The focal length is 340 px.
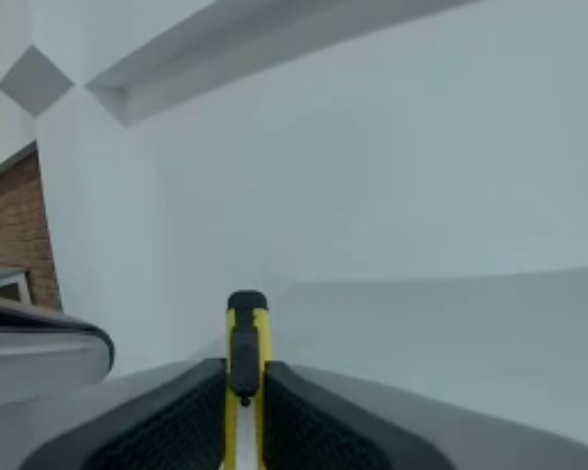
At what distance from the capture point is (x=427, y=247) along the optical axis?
0.721 meters

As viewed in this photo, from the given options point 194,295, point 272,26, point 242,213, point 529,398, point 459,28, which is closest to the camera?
point 529,398

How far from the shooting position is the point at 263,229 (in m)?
0.916

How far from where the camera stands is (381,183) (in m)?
0.741

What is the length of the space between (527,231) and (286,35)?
70.2cm

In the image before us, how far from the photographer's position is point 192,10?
716 millimetres

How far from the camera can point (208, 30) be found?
82.5cm

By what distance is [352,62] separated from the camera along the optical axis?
2.342 ft

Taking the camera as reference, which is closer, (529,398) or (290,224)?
(529,398)

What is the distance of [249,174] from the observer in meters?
0.902

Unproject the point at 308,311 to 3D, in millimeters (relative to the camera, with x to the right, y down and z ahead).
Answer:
(30, 150, 676)

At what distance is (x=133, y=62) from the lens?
0.922m

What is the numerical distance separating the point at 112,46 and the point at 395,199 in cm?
94.1

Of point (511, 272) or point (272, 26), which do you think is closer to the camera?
point (511, 272)

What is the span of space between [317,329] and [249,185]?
46.4cm

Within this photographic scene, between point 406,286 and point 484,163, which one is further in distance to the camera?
point 406,286

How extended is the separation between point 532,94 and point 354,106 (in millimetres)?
367

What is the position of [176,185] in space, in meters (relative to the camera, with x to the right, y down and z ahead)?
(-0.374, -0.153, 1.047)

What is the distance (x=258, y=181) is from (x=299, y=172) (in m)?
0.125

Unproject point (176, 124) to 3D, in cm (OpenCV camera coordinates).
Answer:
(-36.7, -34.4, 99.9)

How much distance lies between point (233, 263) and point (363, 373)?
618 millimetres

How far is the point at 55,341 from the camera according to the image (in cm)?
12.1

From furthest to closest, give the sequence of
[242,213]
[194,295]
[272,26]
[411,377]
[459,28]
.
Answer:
[194,295]
[242,213]
[272,26]
[459,28]
[411,377]
